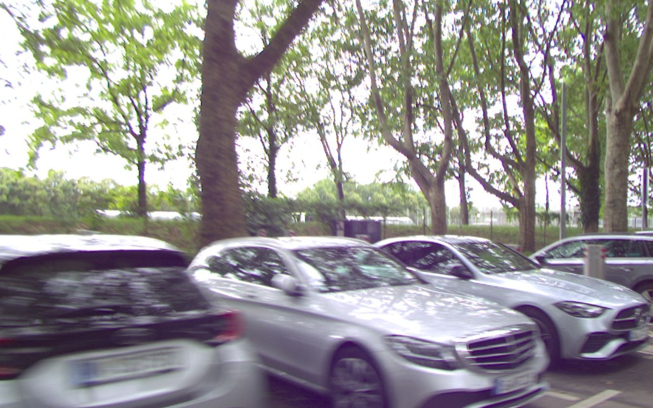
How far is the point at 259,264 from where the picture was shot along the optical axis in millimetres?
5436

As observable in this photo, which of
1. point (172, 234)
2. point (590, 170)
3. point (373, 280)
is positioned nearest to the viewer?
point (172, 234)

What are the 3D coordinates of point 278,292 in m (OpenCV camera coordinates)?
(-0.45, 0.80, 4.99)

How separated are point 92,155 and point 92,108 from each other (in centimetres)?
455

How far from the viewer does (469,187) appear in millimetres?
47165

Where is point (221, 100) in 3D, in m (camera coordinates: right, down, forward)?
(-1.57, -1.48, 8.12)

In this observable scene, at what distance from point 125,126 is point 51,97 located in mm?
5219

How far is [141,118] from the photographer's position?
2645 centimetres

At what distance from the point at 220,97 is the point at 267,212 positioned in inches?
373

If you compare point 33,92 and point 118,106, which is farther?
point 118,106

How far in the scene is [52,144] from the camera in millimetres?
23785

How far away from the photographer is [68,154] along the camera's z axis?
28765 millimetres

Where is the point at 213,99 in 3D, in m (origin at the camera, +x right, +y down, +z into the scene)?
(-1.67, -1.48, 8.12)

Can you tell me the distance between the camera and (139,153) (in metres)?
24.1

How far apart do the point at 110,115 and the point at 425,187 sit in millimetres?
15512

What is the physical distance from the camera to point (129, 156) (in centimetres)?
2386

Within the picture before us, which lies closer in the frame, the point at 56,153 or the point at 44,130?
the point at 44,130

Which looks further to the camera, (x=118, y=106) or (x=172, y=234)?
(x=118, y=106)

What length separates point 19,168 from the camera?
25202 mm

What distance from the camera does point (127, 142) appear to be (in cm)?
2523

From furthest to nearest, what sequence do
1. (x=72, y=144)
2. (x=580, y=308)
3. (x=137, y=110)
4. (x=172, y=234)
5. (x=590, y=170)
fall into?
1. (x=590, y=170)
2. (x=72, y=144)
3. (x=137, y=110)
4. (x=580, y=308)
5. (x=172, y=234)

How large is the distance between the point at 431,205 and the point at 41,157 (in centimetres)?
1856

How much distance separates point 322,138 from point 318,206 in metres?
13.0
